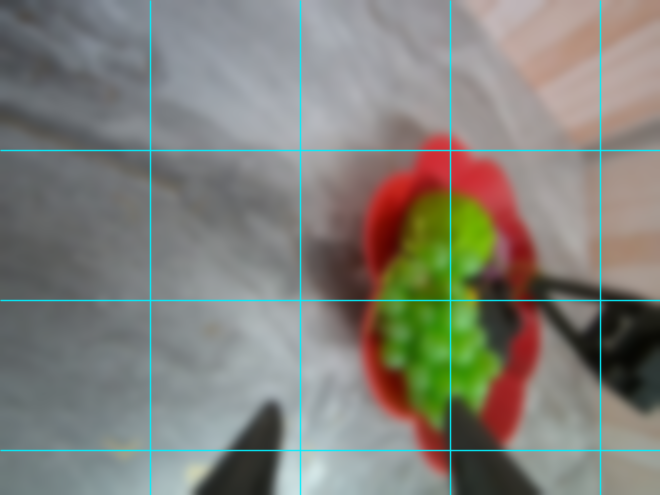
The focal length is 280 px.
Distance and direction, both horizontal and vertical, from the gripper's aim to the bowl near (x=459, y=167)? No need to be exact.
It needs 0.09 metres right and 0.04 metres up.
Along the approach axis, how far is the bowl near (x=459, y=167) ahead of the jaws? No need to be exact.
Around 0.20 metres to go.
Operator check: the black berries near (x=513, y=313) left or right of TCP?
Pretty sure it's right.
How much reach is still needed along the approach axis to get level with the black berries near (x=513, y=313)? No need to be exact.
0.16 metres from the fingertips.
